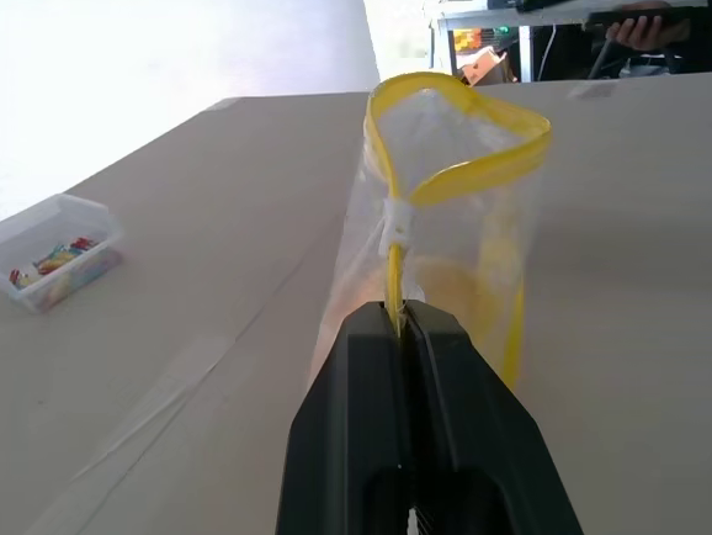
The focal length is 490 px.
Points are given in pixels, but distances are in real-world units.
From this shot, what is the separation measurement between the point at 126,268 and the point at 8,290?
0.319ft

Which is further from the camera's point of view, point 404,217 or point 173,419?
point 173,419

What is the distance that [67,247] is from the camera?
459mm

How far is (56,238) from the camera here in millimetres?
469

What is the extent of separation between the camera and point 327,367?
2.91 inches

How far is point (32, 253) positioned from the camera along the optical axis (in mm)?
458

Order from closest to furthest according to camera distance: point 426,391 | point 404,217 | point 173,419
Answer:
1. point 426,391
2. point 404,217
3. point 173,419

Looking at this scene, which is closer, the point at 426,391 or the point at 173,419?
the point at 426,391

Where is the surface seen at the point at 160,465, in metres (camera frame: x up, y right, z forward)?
(-0.102, -0.101, 0.247)

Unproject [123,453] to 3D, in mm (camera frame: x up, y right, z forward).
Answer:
(-101, -126, 258)

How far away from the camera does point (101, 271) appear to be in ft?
1.394

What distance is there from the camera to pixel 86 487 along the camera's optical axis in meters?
0.244

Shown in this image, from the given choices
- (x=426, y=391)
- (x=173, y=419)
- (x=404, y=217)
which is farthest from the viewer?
(x=173, y=419)

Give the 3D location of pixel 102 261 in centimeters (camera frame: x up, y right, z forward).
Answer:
(0.5, -23.0, 43.6)

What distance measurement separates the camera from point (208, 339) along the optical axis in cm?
32.0

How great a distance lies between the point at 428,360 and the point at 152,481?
0.733ft

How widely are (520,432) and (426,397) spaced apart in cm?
1.3

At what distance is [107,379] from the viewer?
30.8 centimetres

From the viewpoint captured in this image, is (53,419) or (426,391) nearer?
(426,391)

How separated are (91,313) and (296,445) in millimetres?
370

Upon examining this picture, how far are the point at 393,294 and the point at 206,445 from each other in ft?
0.654

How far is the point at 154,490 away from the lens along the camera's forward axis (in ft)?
0.774

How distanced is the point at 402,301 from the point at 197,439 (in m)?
0.201
